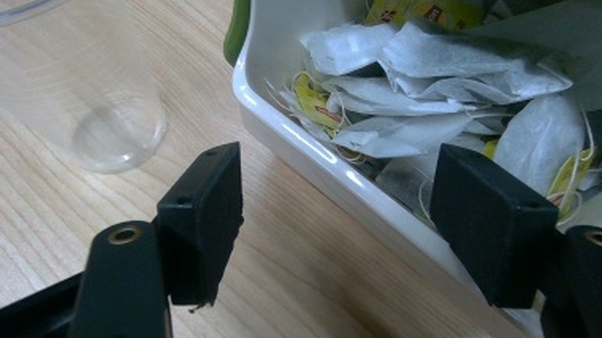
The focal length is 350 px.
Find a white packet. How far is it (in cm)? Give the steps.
Pixel: (541, 142)
Edge pixels: (515, 117), (566, 157)
Apparent size = sqrt((566 - 515)^2 + (157 - 117)^2) = 65 px
Actual size: about 1.9 cm
Distance from the camera = focal length * actual size / apparent size = 350 * 1.9 / 65 = 10.2 cm
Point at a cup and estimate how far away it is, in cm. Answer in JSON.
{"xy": [57, 69], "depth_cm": 10.6}
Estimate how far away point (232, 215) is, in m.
0.092
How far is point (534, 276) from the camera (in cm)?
6.7
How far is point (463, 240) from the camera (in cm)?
8.0
